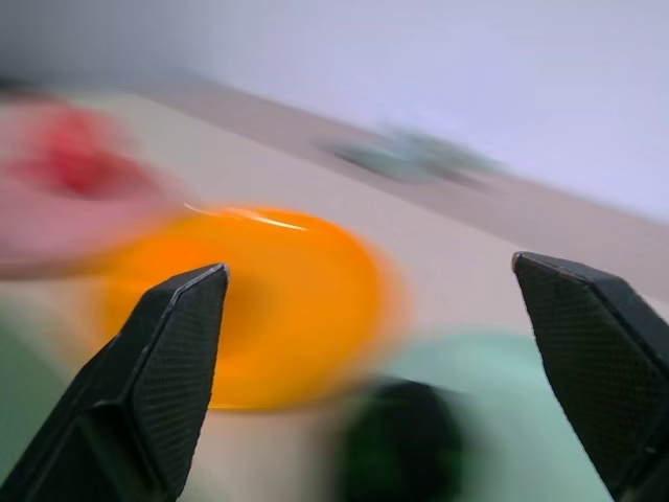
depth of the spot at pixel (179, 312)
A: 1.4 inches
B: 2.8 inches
B
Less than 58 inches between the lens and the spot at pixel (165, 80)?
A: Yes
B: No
A
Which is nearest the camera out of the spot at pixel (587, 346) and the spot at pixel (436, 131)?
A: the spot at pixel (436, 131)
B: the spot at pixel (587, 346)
B
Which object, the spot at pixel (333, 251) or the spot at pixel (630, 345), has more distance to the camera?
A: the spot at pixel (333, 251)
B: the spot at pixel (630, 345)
A
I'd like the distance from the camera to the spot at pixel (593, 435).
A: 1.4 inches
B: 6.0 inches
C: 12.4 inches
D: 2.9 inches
D
